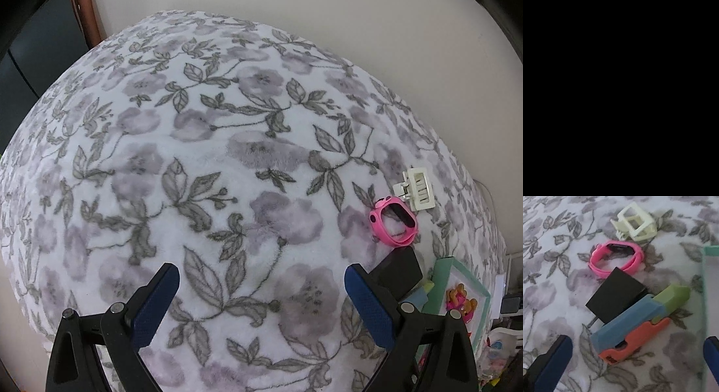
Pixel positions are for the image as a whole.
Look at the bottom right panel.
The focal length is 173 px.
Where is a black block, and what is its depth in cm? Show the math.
Position in the image: (616, 299)
Endpoints: (600, 319), (633, 278)
Size in the image = sqrt((633 - 600)^2 + (319 - 278)^2) = 53 px
Actual size: about 4.9 cm
Depth = focal length * actual size / size in the image = 173 * 4.9 / 53 = 16.0 cm
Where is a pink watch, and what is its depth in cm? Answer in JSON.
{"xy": [616, 258], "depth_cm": 21.6}
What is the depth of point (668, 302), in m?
0.150
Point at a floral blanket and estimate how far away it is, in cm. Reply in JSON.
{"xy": [549, 264], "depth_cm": 23.6}
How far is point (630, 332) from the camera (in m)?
0.136
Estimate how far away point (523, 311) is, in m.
0.205
